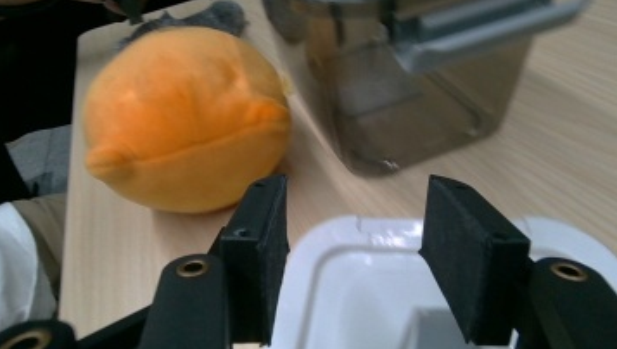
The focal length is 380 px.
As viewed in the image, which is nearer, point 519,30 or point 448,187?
point 448,187

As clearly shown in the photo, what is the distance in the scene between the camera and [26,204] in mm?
414

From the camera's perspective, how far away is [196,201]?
0.743 feet

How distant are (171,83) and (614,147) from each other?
0.928 feet

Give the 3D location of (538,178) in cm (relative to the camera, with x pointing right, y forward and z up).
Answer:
(14.8, 23.7, -0.3)

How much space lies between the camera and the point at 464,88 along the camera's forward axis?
229 millimetres

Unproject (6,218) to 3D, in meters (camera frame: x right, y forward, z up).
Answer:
(-0.311, 0.393, -0.045)

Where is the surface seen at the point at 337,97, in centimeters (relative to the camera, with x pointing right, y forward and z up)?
(1.7, 21.7, 4.4)

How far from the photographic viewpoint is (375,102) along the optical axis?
0.214 metres

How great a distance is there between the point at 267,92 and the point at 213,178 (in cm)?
6.1

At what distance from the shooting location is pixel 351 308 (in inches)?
7.09

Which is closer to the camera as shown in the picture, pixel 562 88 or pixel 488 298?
pixel 488 298

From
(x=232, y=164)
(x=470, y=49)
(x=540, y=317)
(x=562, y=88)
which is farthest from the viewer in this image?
(x=562, y=88)

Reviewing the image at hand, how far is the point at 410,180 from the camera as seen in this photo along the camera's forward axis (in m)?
0.254

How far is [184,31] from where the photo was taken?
0.241 metres

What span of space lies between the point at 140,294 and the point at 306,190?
121 millimetres

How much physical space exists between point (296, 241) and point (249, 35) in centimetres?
33.3

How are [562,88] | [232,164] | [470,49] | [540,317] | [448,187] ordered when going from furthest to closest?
[562,88]
[232,164]
[470,49]
[448,187]
[540,317]

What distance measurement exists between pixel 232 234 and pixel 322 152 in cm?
21.9

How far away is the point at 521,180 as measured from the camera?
238 mm

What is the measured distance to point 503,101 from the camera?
0.251 meters

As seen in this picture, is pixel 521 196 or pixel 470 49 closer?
pixel 470 49

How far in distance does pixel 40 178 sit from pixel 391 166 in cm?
160.5
